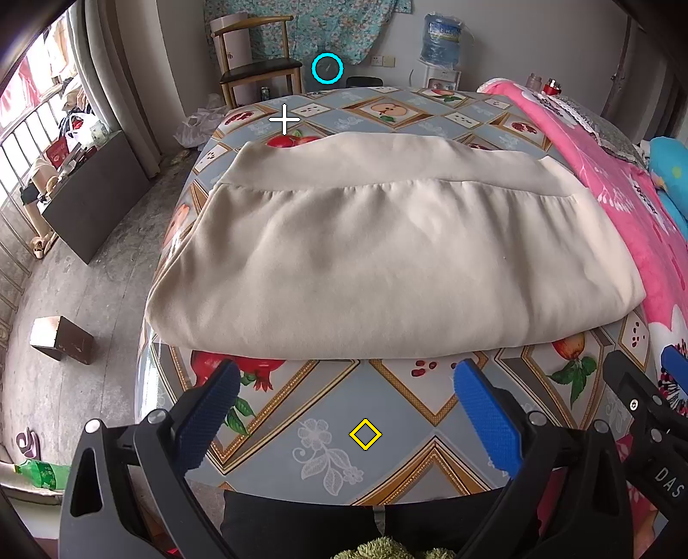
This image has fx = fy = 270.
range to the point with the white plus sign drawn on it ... 388 mm
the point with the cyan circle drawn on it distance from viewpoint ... 1232 mm
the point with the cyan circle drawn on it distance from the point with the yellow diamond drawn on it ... 1840 mm
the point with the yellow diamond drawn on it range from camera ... 156 mm
